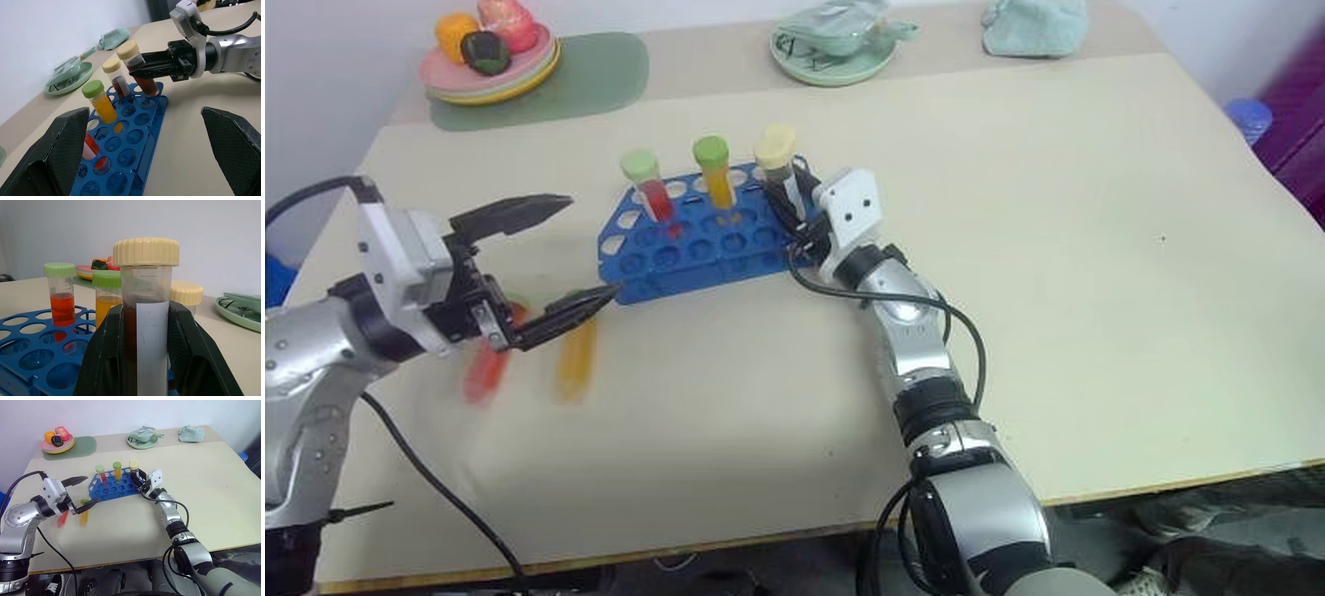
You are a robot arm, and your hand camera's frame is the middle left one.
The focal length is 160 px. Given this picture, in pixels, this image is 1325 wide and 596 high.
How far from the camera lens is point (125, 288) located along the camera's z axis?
80mm

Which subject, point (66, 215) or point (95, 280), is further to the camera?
point (66, 215)

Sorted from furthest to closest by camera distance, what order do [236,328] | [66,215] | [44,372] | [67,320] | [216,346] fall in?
[66,215], [236,328], [67,320], [44,372], [216,346]

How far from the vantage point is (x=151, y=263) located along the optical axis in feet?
0.229

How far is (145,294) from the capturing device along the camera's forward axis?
0.243 feet

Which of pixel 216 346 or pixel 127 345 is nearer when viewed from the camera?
pixel 216 346

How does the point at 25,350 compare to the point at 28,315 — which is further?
the point at 28,315

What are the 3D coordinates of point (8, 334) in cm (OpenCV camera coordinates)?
(-14.0, 4.3, 18.7)

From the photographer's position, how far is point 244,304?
36.7cm

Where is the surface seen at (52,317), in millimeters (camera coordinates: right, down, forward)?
(-94, 26, 200)

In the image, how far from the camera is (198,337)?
0.202 feet

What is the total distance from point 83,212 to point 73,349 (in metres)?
0.773

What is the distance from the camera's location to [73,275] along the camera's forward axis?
0.198 metres

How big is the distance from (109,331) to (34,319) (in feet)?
0.617

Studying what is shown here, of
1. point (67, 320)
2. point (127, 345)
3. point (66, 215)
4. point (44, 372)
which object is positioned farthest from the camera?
point (66, 215)

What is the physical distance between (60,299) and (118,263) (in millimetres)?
141

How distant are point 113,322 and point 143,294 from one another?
0.061 feet

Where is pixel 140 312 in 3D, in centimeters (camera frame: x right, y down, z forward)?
(0.6, 0.7, 7.5)

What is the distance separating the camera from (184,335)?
64mm

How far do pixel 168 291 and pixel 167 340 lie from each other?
1.01 inches

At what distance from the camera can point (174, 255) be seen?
74mm

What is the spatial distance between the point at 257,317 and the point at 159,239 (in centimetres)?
40.7

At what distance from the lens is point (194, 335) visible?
62 mm
